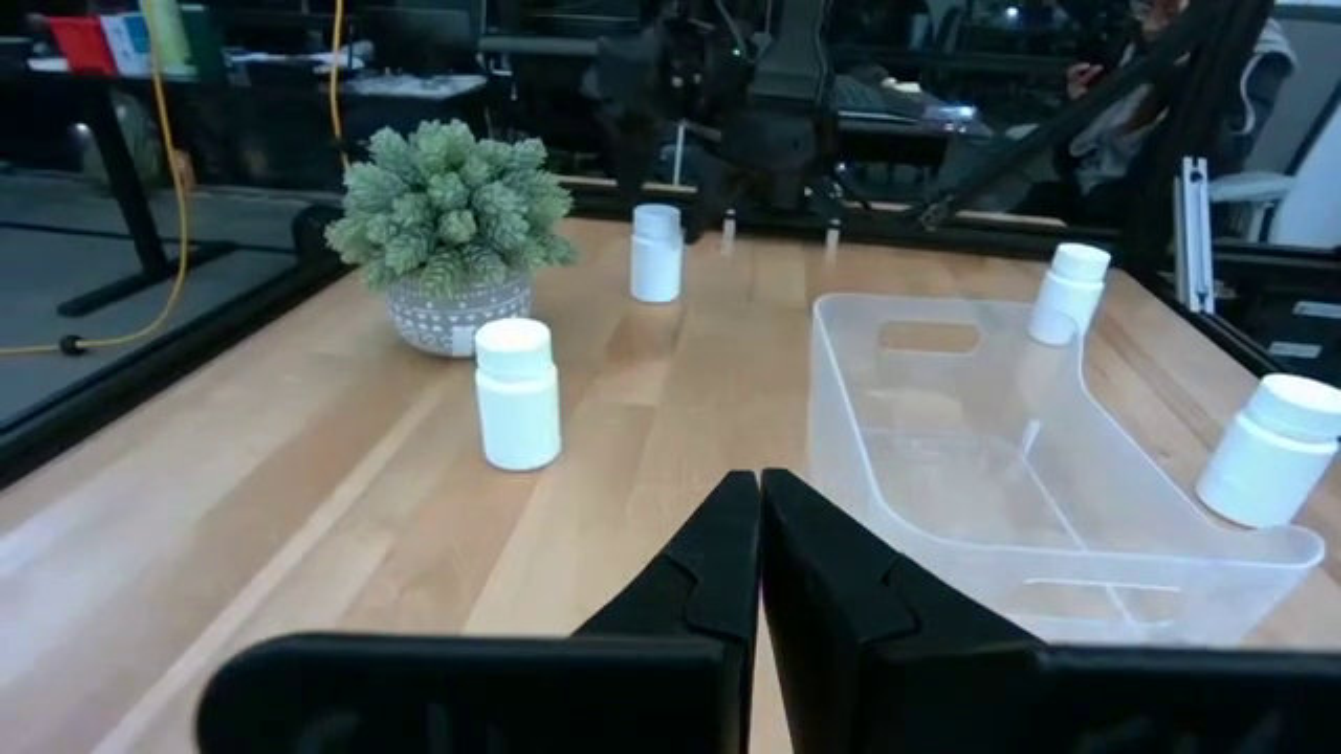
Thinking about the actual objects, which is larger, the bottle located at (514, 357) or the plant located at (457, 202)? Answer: the plant
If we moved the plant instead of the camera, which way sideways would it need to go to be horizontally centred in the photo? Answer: right
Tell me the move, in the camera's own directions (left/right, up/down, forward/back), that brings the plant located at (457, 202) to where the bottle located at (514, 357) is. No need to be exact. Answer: right 0.05 meters, then down 0.09 meters, then back 0.07 meters
